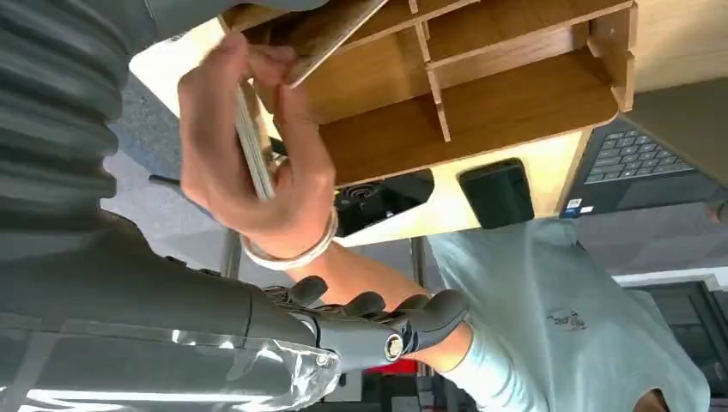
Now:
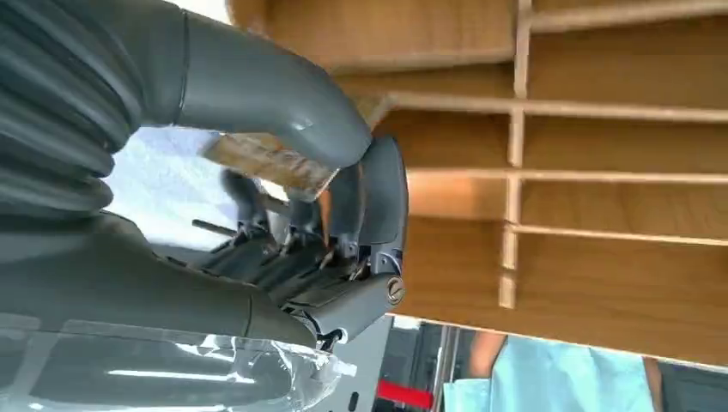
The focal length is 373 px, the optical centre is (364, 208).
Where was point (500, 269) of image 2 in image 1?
[424, 120]
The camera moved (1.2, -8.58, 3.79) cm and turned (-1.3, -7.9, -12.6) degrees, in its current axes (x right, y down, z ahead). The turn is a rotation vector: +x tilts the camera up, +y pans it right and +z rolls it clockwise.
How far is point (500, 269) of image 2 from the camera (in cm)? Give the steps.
In image 1: (424, 120)
Lens distortion: small
Corrected for the turn = (424, 120) rotated by (1.3, 7.9, 12.6) degrees = (498, 129)
Parallax in y = 129 − 269 = -140 px
Pixels from centre = 129 − 208 = -79 px
Depth = (focal length × move down − pixels from centre × move ahead) ÷ parallax = (373 × (-8.58) − (-79) × 3.79) ÷ (-140) = (-3200.34 − (-299.41)) ÷ (-140) = -2900.93 ÷ (-140) = 20.7 cm
